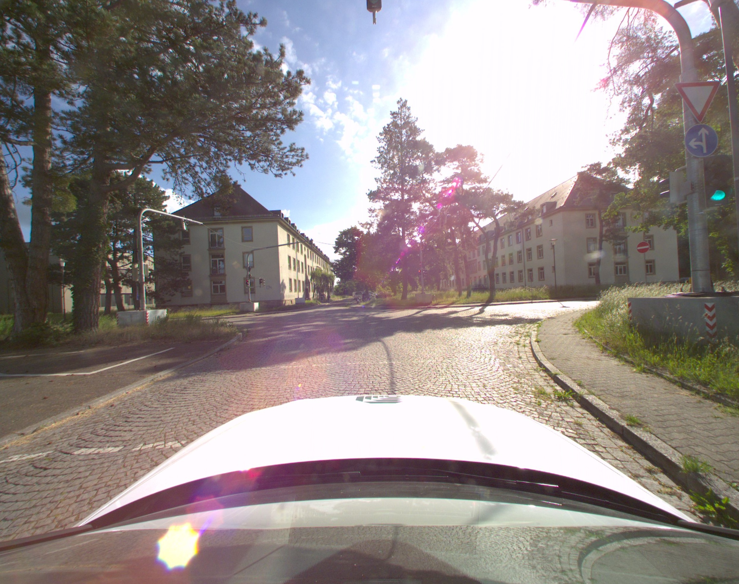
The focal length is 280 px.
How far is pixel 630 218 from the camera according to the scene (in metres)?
9.79

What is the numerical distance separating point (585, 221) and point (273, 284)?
44.5 metres

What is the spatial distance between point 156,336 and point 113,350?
143cm

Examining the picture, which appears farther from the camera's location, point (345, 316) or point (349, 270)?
point (349, 270)

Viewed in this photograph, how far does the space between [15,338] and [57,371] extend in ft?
20.3

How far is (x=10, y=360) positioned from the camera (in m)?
7.35

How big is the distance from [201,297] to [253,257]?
8.75 m

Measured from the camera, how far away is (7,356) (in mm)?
8106

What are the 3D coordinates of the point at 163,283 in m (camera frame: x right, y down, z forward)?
(-28.26, -0.87, 37.01)

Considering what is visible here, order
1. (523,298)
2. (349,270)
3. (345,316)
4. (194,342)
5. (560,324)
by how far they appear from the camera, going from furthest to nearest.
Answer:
1. (349,270)
2. (523,298)
3. (345,316)
4. (560,324)
5. (194,342)

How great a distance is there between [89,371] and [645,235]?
186 ft

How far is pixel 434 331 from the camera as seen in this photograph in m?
10.2

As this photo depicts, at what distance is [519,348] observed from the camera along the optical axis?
23.1ft

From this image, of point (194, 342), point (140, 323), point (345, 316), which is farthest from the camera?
point (345, 316)

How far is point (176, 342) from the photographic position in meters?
9.46

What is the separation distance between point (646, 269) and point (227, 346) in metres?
53.4

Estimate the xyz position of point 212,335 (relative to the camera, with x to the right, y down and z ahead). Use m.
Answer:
(-5.84, 1.61, 9.97)

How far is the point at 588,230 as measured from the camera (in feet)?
129

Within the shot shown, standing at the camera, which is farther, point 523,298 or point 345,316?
point 523,298

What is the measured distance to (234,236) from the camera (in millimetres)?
37356

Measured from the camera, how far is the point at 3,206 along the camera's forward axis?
9454mm

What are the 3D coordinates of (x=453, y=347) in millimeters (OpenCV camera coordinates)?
(2069, 1479, 7277)

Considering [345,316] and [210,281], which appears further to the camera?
[210,281]
